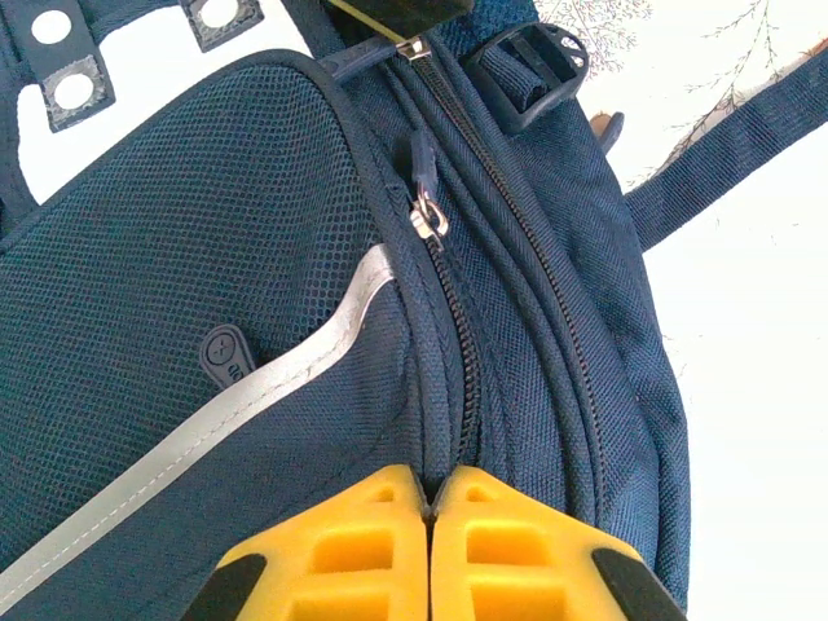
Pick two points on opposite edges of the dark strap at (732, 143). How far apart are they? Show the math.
Physical size ≈ 2.4 cm
Endpoints: (718, 123), (752, 171)
Apparent size = √((752 − 718)² + (171 − 123)²) = 59 px
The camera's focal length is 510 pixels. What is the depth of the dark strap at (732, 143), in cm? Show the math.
Distance from the camera = focal length × physical size / apparent size = 510 × 2.4 / 59 = 20.7 cm
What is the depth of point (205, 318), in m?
0.13
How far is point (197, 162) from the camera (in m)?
0.14
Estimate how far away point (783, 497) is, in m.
0.18
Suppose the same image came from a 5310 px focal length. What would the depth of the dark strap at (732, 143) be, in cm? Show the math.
Distance from the camera = focal length × physical size / apparent size = 5310 × 2.4 / 59 = 216.0 cm
